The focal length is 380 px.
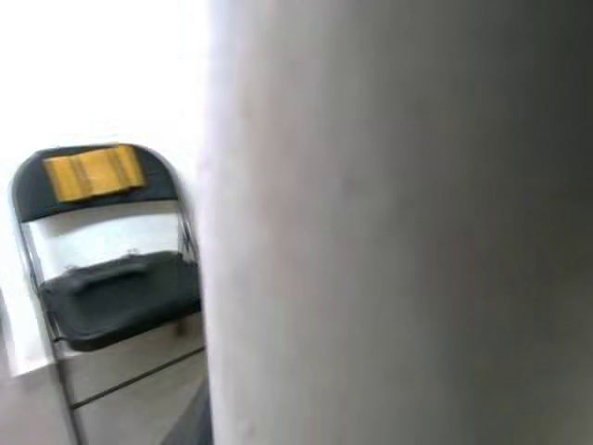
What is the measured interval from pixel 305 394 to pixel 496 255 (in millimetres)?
33

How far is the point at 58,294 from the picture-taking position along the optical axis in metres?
0.885

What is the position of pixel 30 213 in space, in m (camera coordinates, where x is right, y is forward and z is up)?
(-0.631, 0.889, 0.010)

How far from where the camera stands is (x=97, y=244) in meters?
0.996

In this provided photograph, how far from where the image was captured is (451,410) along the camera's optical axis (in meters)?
0.050

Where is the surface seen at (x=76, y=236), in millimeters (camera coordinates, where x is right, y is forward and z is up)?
(-563, 960, -49)

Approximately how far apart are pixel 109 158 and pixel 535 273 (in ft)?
3.483

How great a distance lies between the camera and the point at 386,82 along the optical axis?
5.2 cm

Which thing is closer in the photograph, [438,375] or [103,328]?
[438,375]

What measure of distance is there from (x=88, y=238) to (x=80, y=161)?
0.200 m

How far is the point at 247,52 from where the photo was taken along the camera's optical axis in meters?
0.083

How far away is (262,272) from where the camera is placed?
0.199ft

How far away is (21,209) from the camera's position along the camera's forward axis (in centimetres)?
88.0

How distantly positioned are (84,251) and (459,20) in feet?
3.610

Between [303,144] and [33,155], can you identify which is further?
[33,155]

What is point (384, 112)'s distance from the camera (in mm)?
52

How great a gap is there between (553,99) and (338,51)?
2.9 cm

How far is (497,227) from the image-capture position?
0.048m

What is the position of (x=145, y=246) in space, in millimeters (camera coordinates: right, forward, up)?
(-432, 1081, -82)
